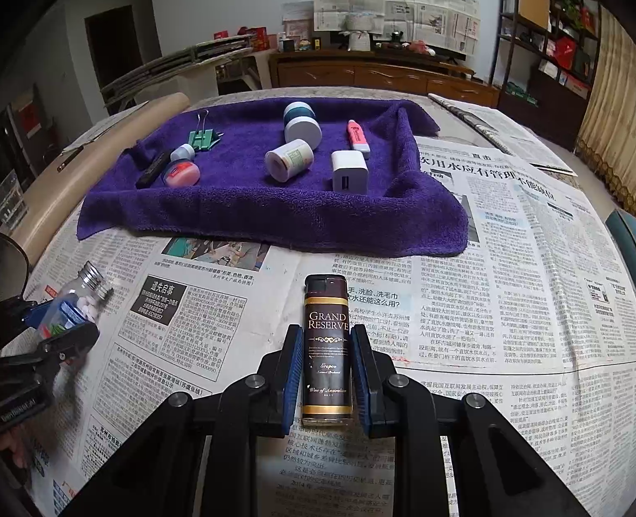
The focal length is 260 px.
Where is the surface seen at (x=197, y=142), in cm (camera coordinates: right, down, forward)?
(-15.0, -14.5, 26.9)

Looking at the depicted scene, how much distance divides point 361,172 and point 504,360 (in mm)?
155

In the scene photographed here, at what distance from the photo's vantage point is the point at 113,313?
141 mm

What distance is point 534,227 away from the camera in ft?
0.552

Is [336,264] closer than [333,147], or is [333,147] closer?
[336,264]

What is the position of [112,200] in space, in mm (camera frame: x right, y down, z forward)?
(-195, -57, 179)

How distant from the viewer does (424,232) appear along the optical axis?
5.97 inches

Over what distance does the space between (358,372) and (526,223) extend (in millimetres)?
206

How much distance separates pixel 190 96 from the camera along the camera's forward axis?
1.138 metres

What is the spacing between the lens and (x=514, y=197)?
0.631 feet

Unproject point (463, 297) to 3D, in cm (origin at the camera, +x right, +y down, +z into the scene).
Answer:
(8.9, 2.3, 13.6)

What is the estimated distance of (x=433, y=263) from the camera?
0.502ft

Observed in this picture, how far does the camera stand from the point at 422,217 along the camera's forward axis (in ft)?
0.469

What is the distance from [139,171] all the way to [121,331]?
23.1 cm

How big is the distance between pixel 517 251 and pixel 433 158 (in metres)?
0.136

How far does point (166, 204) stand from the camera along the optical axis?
0.166 m

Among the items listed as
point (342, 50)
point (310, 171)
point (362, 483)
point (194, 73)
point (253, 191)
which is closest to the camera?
point (362, 483)

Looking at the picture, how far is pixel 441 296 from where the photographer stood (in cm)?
13.8

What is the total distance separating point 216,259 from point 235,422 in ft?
0.411

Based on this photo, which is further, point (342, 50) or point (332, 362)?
point (342, 50)

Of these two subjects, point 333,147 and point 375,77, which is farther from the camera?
point 375,77

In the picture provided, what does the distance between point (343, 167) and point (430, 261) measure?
0.287 feet

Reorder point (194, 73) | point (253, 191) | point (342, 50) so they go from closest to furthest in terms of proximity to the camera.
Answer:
1. point (253, 191)
2. point (194, 73)
3. point (342, 50)
